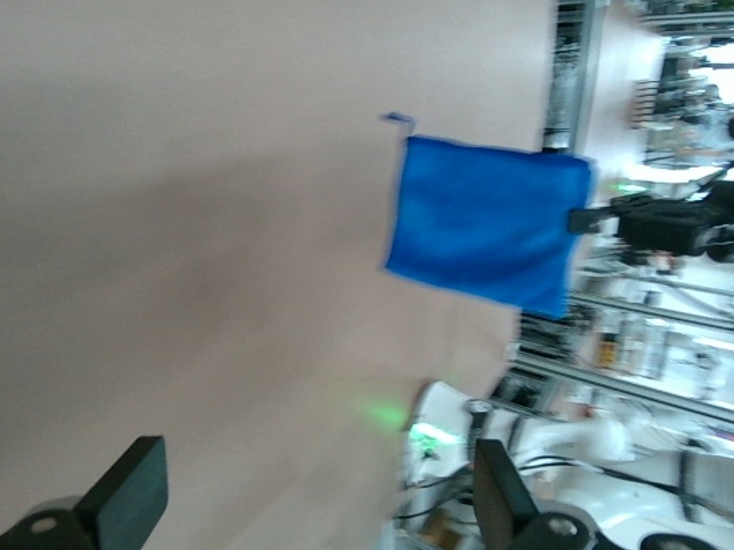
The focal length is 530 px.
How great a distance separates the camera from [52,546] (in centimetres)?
9.9

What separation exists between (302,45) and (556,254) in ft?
1.176

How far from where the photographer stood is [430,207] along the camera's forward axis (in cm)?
51.1

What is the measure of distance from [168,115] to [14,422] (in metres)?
0.279

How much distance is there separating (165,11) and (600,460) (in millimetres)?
946

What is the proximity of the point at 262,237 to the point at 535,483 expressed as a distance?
666mm

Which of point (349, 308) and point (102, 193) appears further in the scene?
point (349, 308)

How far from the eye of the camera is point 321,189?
2.170 feet

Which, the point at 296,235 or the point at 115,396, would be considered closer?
the point at 115,396

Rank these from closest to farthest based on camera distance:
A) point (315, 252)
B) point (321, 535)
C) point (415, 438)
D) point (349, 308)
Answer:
point (315, 252), point (349, 308), point (321, 535), point (415, 438)

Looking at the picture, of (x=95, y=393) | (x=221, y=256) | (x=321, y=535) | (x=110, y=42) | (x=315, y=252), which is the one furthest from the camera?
(x=321, y=535)

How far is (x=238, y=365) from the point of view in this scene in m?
0.594

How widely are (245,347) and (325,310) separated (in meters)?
0.152

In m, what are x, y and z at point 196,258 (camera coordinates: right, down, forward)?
(-0.169, -0.016, 0.514)

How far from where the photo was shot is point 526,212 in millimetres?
484

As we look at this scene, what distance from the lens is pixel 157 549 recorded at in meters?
0.537

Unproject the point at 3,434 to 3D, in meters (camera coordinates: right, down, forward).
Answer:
(-0.275, 0.121, 0.385)

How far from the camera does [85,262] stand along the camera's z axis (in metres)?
0.417

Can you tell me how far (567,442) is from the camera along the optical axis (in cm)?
96.7

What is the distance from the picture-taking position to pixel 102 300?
435 mm

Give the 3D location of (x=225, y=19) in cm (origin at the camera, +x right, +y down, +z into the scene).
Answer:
(-13.5, -24.3, 49.0)

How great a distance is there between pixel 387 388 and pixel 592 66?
159.5 centimetres

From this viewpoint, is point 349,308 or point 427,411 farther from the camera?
point 427,411
